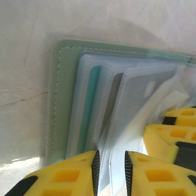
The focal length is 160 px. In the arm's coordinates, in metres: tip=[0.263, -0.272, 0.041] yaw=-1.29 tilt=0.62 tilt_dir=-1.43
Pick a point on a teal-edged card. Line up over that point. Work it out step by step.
Teal-edged card: pixel (89, 106)
Spot straight below the gripper: (104, 150)
Offset right in the picture ≈ -0.006 m
Offset up in the picture ≈ 0.033 m
Picture right, in the arm's axes = (cos(yaw), sin(yaw)) = (cos(-1.29), sin(-1.29)) = (0.277, -0.961)
Picture up, in the arm's axes = (-sin(yaw), cos(yaw)) = (0.961, 0.277)
Move = offset right · picture right + offset up · picture up = -0.006 · (0.277, -0.961) + 0.033 · (0.961, 0.277) = (0.030, 0.015) m
Goal = tip + move = (0.263, -0.272) + (0.030, 0.015) = (0.293, -0.257) m
Length of the move = √(0.030² + 0.015²) = 0.034 m
Lined up before moving (within 0.02 m)? 0.034 ≥ 0.02, so no
